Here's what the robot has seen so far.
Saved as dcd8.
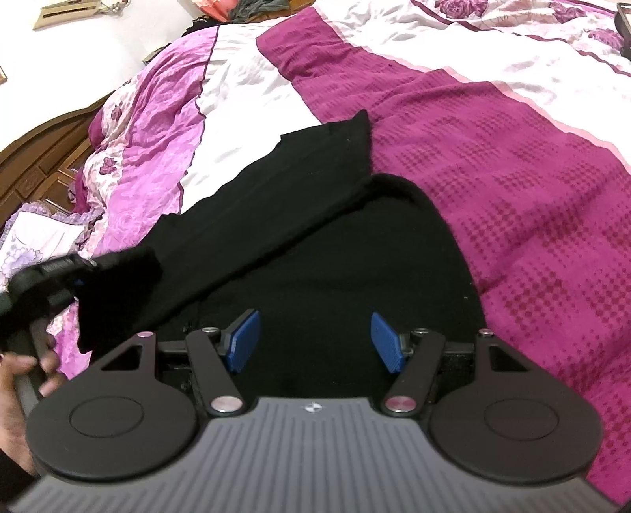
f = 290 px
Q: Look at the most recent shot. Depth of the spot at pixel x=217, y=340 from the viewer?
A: Approx. 9.5 centimeters
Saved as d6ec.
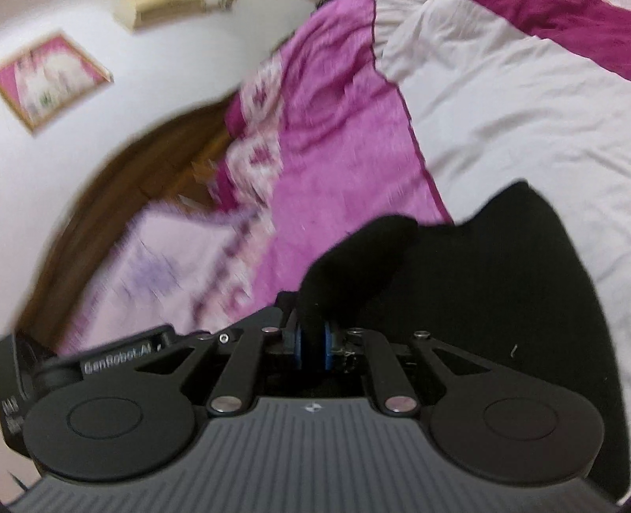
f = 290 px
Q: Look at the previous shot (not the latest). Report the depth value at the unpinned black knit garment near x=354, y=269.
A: Approx. 20.9 centimeters
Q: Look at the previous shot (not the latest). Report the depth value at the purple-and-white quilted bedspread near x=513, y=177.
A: Approx. 17.6 centimeters
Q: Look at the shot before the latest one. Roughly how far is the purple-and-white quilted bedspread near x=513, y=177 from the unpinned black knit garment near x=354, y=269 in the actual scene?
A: Approx. 13.7 centimeters
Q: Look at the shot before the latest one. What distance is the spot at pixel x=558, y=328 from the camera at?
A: Approx. 11.4 centimeters
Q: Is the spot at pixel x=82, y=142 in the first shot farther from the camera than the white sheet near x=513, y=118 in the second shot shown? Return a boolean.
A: True
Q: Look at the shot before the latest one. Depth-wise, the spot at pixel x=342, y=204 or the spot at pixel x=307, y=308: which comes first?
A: The spot at pixel x=307, y=308
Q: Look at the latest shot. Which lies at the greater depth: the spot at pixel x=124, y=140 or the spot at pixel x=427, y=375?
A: The spot at pixel x=124, y=140
